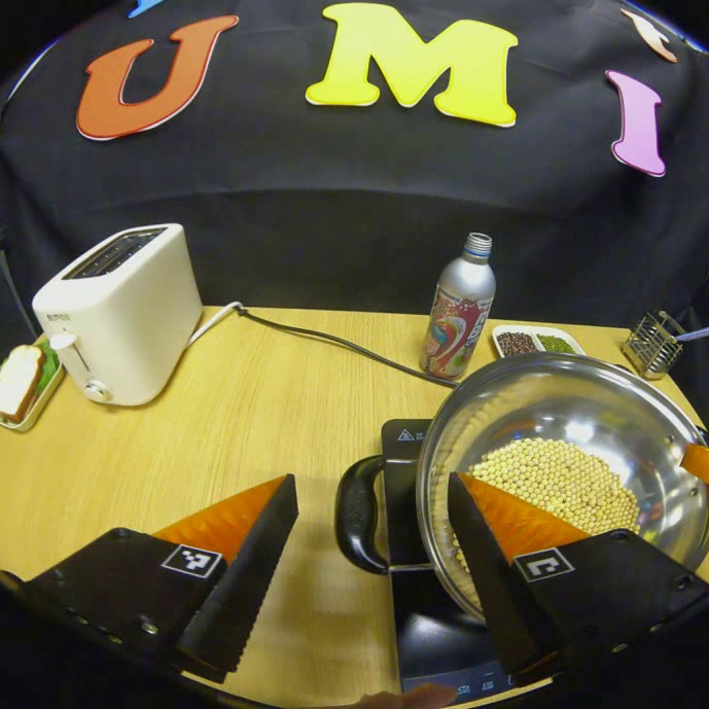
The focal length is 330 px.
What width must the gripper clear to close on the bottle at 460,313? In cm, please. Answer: 6.2 centimeters
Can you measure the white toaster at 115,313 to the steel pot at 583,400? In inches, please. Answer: 17.1 inches
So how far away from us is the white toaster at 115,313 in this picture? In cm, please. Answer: 22.7 centimeters
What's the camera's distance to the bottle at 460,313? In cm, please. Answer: 33.1 centimeters
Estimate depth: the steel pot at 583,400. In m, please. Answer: 0.250 meters
